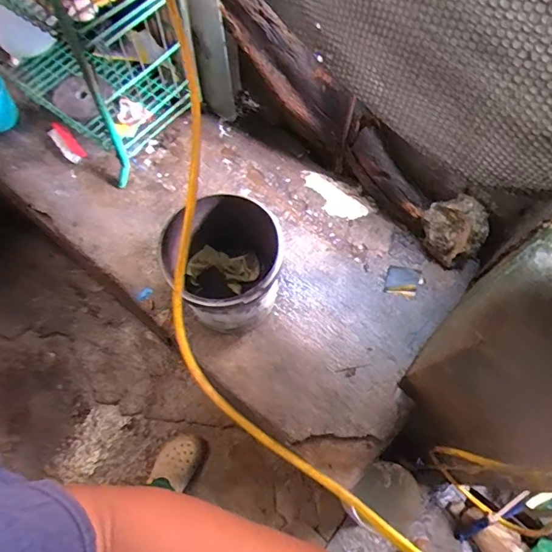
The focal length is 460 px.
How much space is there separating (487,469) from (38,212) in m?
1.181

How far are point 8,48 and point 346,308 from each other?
1144 millimetres

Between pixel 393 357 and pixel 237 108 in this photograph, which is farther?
pixel 237 108

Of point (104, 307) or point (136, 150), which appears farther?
point (104, 307)

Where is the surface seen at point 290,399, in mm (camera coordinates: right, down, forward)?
(30, 255, 963)

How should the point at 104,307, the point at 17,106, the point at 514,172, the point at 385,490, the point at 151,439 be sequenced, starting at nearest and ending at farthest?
the point at 514,172
the point at 385,490
the point at 17,106
the point at 151,439
the point at 104,307

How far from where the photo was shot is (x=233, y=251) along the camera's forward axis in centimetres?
102.9

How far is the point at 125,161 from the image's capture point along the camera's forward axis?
1.134m

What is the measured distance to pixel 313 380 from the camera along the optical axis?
3.220ft

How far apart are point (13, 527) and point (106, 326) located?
1.413 m

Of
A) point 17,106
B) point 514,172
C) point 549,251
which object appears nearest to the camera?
point 514,172

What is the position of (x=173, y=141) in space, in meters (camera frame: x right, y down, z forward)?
(-0.280, -0.368, 1.270)

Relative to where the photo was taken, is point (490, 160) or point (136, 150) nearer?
point (490, 160)

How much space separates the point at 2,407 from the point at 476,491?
153.3 cm

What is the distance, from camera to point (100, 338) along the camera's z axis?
158.5cm

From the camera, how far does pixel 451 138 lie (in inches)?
24.77

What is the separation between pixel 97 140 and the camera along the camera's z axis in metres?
1.160

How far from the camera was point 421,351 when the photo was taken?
1.010 m

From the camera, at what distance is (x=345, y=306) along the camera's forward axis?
105.1 cm

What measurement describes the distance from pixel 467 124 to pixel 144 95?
2.781 feet

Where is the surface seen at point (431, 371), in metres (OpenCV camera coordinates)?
(0.296, 0.182, 0.883)

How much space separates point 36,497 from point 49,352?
4.728ft

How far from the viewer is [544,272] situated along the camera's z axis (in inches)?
27.50
